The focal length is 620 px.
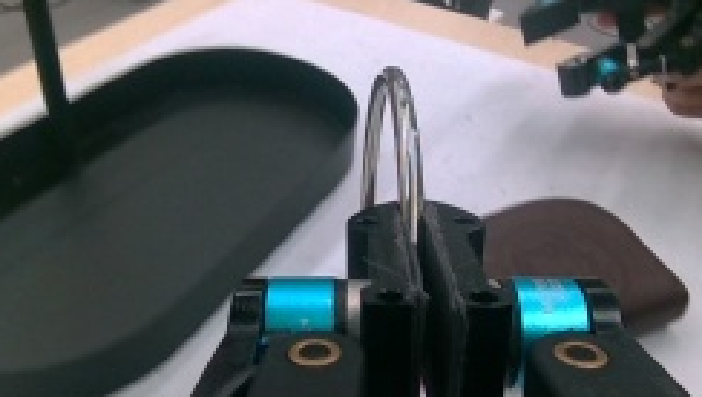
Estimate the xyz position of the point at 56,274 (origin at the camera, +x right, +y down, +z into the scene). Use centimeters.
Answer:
(-14.2, 3.7, 29.8)

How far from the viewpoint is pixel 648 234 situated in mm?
371

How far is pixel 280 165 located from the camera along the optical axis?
38.8 cm

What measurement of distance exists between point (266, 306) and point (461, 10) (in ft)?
6.53

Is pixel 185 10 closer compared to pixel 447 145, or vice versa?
pixel 447 145

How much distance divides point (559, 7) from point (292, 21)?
0.809 feet

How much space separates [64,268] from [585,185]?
1.026ft

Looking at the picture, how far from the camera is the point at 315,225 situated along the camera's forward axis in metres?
0.35

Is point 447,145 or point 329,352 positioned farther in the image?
point 447,145

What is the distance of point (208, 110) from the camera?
42.8 centimetres

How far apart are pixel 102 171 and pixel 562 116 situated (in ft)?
1.07

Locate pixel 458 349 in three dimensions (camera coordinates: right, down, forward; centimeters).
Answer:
(1.4, 2.0, 8.1)

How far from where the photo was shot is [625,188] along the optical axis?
40.8cm

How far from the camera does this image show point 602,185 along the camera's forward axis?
1.337 feet

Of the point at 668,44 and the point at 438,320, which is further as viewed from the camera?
the point at 668,44

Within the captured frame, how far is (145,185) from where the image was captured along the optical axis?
359mm

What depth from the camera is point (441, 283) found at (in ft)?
0.29
